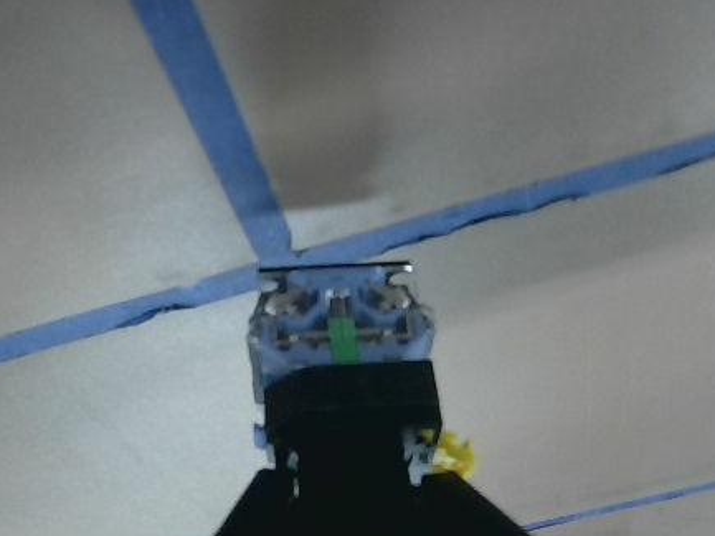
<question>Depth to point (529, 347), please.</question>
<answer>~9.6 inches.</answer>
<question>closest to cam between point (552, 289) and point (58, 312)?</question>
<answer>Point (58, 312).</answer>
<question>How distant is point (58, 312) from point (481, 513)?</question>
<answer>~4.6 inches.</answer>
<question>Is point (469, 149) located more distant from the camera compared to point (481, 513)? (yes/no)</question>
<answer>Yes.</answer>
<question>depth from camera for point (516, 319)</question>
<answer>~9.1 inches.</answer>
